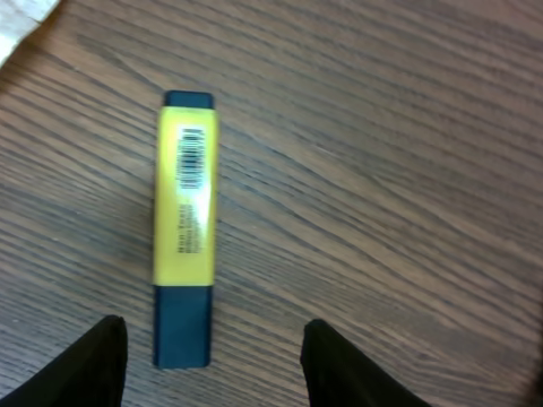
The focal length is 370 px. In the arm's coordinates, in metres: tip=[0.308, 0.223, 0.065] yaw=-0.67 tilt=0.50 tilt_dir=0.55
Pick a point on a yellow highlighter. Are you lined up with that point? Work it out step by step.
Yellow highlighter: at (184, 215)
Going straight down, the gripper lands at: (192, 292)
Offset right in the image ≈ -0.003 m
Offset up in the image ≈ 0.032 m
Image right, in the arm's axes = (cos(yaw), sin(yaw)) = (cos(-0.67), sin(-0.67)) = (0.784, -0.621)
Image up, in the arm's axes = (-sin(yaw), cos(yaw)) = (0.621, 0.784)
Move = offset right × image right + offset up × image up = -0.003 × (0.784, -0.621) + 0.032 × (0.621, 0.784) = (0.018, 0.027) m
Goal = tip + move = (0.308, 0.223) + (0.018, 0.027) = (0.326, 0.250) m
Length of the move = √(0.018² + 0.027²) = 0.032 m
Lined up (within 0.02 m)? 0.032 ≥ 0.02, so no
